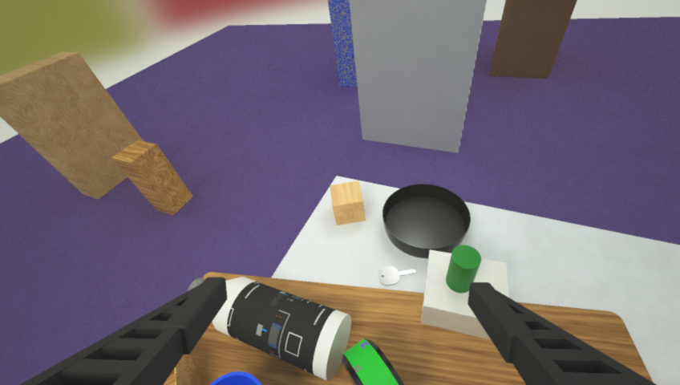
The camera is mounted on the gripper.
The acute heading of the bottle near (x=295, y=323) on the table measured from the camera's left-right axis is 22 degrees.
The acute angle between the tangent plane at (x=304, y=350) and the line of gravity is 48 degrees.
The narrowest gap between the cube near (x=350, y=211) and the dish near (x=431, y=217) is 29 millimetres.
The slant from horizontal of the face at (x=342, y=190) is 0 degrees.
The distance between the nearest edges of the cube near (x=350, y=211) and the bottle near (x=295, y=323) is 146 millimetres.
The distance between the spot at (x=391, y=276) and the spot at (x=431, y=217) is 124 millimetres.
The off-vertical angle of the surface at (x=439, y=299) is 90 degrees.
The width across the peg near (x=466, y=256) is 29 millimetres.
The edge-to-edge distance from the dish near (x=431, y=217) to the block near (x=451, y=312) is 16 millimetres.
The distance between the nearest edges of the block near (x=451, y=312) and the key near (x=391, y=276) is 14 millimetres.
